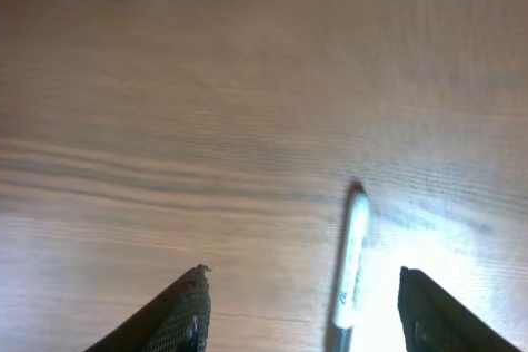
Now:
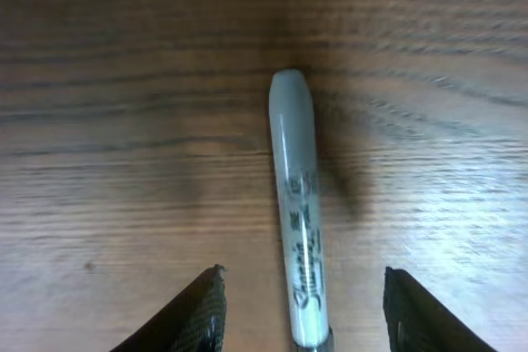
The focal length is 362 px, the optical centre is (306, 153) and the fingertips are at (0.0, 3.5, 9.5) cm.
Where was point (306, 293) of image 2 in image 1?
[347, 296]
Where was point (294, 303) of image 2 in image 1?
[339, 300]
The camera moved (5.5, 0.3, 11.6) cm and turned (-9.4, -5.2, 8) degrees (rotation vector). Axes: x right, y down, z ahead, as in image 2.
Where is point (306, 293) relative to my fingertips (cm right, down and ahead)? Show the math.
In image 1: (347, 296)
Lens distortion: small
Corrected for the turn = (347, 296) rotated by (9.4, 5.2, -8) degrees = (393, 224)
Parallax in x = 393 - 306 = 87 px
Pixels from centre = 393 - 306 = 87 px
Depth = (focal length · move right - pixels from centre · move ahead) / parallax = (362 · 5.5 - 87 · 11.6) / 87 = (1991 - 1009.2) / 87 = 981.8 / 87 = 11.3 cm
Right of the camera = (x - centre x) · depth / focal length = (306 - 306) · 11.3 / 362 = 0.0 cm
Down from the camera = (y - centre y) · depth / focal length = (293 - 153) · 11.3 / 362 = 4.4 cm
From the fingertips = (right, down, depth) - fingertips = (0.0, 4.4, 11.3) - (0.0, 3.5, 9.5) = (0.0, 0.9, 1.8) cm
Between the fingers? maybe
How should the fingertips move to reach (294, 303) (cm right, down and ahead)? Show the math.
In image 1: (339, 300)
Lens distortion: small
Corrected for the turn = (339, 300) rotated by (9.4, 5.2, -8) degrees = (385, 228)
Parallax in x = 385 - 294 = 91 px
Pixels from centre = 385 - 306 = 79 px
Depth = (focal length · move right - pixels from centre · move ahead) / parallax = (362 · 5.5 - 79 · 11.6) / 91 = (1991 - 916.4) / 91 = 1074.6 / 91 = 11.8 cm
Right of the camera = (x - centre x) · depth / focal length = (294 - 306) · 11.8 / 362 = -0.4 cm
Down from the camera = (y - centre y) · depth / focal length = (303 - 153) · 11.8 / 362 = 4.9 cm
From the fingertips = (right, down, depth) - fingertips = (-0.4, 4.9, 11.8) - (0.0, 3.5, 9.5) = (-0.4, 1.4, 2.3) cm
Between the fingers? no
